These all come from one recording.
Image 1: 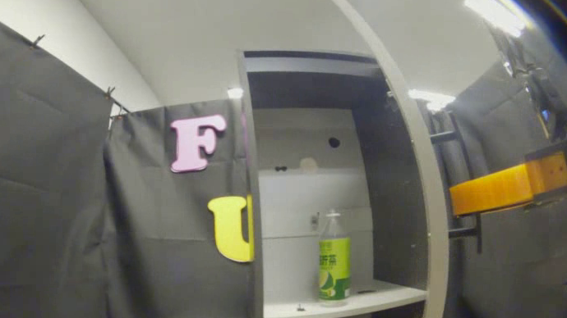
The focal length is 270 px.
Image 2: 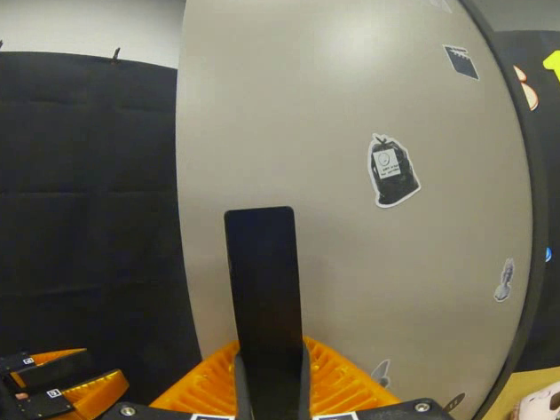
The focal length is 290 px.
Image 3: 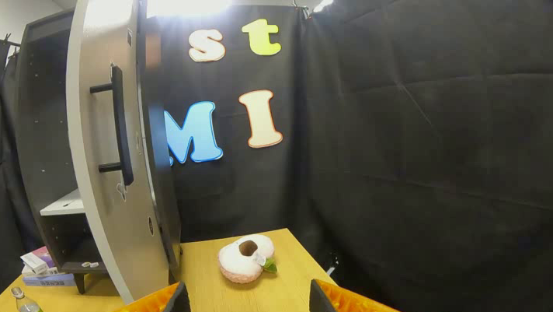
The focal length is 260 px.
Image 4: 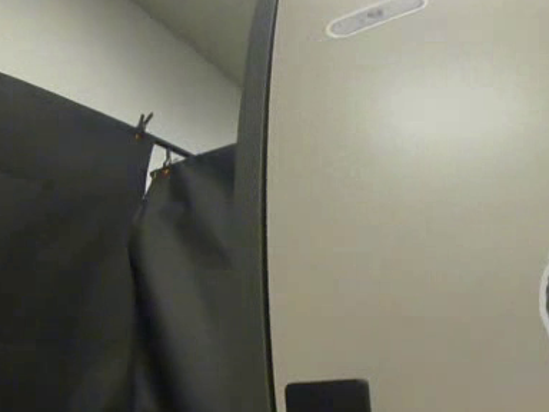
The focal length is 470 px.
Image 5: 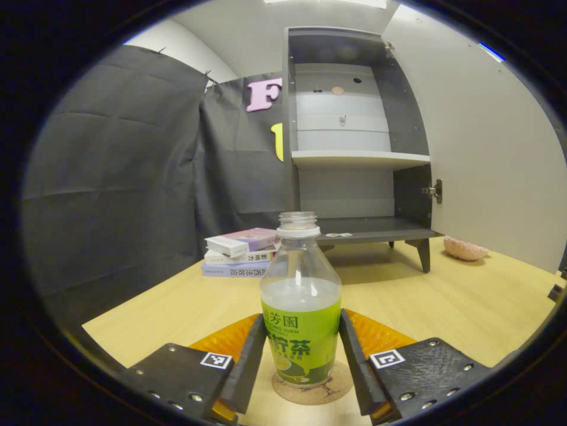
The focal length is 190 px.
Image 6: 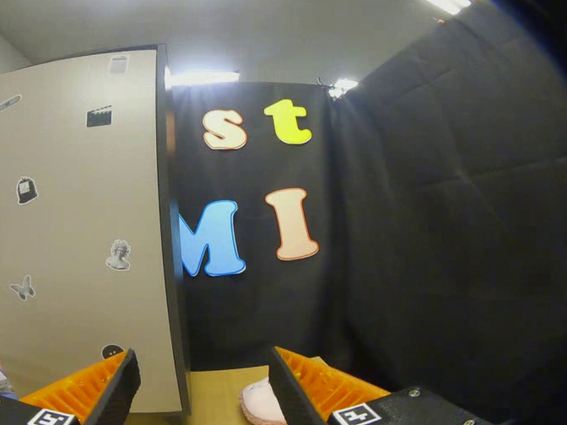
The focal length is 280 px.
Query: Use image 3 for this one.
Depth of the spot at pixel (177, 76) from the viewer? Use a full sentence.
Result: Seen from the camera, the spot at pixel (177, 76) lies at a depth of 99 centimetres.
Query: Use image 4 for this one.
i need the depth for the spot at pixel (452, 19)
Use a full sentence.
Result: The spot at pixel (452, 19) appears at a camera distance of 22 centimetres.
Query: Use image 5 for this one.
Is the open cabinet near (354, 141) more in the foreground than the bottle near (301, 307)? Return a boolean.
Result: false
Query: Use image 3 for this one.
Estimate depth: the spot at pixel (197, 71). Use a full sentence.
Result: The spot at pixel (197, 71) sits 102 centimetres from the camera.
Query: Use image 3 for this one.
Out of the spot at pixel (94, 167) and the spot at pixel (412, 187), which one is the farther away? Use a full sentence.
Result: Looking at the spot at pixel (94, 167) and the spot at pixel (412, 187), the one further back is the spot at pixel (412, 187).
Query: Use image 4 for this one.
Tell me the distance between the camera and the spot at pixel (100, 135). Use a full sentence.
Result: In camera coordinates, the spot at pixel (100, 135) has a depth of 106 centimetres.
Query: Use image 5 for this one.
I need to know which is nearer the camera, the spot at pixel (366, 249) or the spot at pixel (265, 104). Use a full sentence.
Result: Comparing how far the spot at pixel (366, 249) and the spot at pixel (265, 104) are from the camera, the nearer is the spot at pixel (366, 249).
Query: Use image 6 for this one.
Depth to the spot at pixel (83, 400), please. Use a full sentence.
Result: Relative to the camera, the spot at pixel (83, 400) sits at a depth of 6 centimetres.
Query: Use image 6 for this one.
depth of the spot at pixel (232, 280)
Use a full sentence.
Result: The distance between the camera and the spot at pixel (232, 280) comes out to 85 centimetres.
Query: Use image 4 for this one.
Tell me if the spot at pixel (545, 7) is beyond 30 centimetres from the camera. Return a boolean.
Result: false
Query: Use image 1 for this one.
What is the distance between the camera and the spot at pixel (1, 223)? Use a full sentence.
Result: The depth of the spot at pixel (1, 223) is 42 centimetres.
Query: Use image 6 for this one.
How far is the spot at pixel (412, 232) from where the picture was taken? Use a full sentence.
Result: Along the camera's viewing axis, the spot at pixel (412, 232) is 75 centimetres out.
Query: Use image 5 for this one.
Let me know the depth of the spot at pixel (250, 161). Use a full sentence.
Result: Seen from the camera, the spot at pixel (250, 161) lies at a depth of 108 centimetres.
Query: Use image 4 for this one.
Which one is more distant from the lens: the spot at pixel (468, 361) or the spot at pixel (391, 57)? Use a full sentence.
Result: Between the spot at pixel (468, 361) and the spot at pixel (391, 57), the object deeper in the scene is the spot at pixel (391, 57).
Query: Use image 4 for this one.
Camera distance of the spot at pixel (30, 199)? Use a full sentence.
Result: From the lens, the spot at pixel (30, 199) is about 87 centimetres away.
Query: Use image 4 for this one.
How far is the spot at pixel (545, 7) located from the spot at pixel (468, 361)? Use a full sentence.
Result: distance from the spot at pixel (545, 7) to the spot at pixel (468, 361) is roughly 22 centimetres
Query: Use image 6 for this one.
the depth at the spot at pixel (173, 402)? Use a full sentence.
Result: The distance between the lens and the spot at pixel (173, 402) is 31 centimetres.
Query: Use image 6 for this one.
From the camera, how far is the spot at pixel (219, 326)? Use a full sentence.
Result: Seen from the camera, the spot at pixel (219, 326) lies at a depth of 81 centimetres.
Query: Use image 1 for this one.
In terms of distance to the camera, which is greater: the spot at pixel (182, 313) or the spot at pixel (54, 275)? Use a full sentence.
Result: Between the spot at pixel (54, 275) and the spot at pixel (182, 313), the one that lies farther from the camera is the spot at pixel (182, 313).
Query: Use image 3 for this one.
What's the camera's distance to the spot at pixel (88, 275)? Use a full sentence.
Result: The scene depth at the spot at pixel (88, 275) is 57 centimetres.
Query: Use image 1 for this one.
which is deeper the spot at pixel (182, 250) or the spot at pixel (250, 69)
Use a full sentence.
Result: Seen from the camera, of the spot at pixel (182, 250) and the spot at pixel (250, 69) the further one is the spot at pixel (182, 250).
